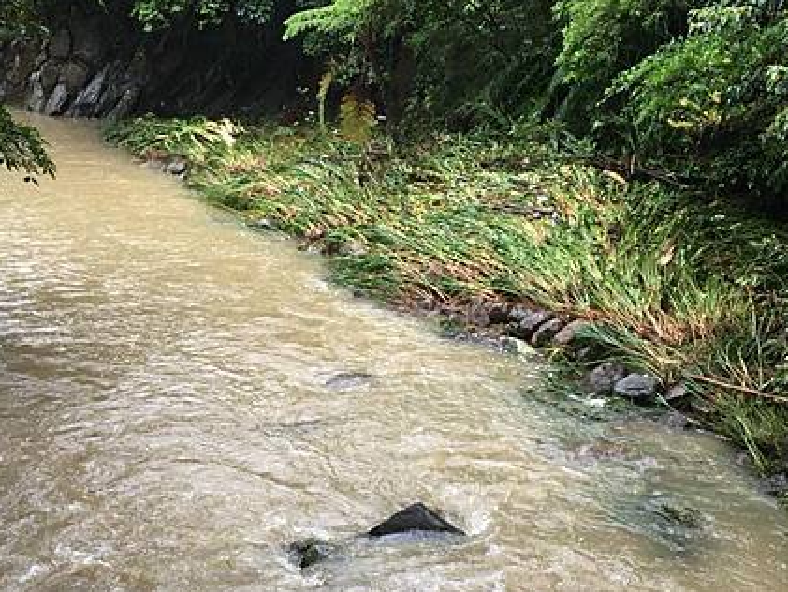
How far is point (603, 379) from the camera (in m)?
6.145
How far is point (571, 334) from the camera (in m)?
6.625
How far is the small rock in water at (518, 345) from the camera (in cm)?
686.3
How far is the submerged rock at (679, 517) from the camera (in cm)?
466.4
